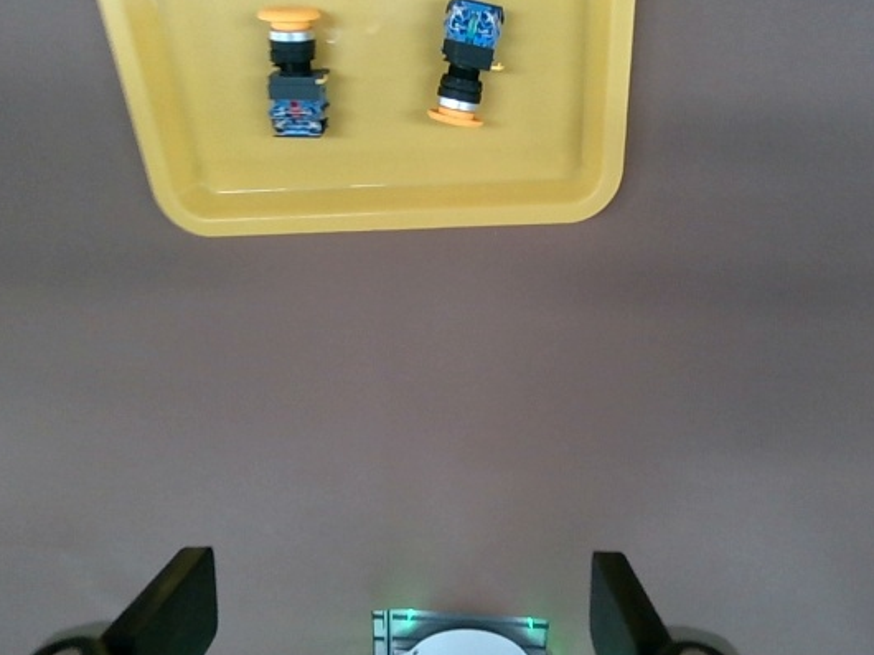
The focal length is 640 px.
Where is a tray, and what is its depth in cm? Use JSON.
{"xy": [381, 207], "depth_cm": 47.0}
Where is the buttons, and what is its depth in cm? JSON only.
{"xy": [296, 76], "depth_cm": 41.3}
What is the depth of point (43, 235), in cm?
50.2
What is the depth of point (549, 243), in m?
0.490
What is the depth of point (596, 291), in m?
0.508
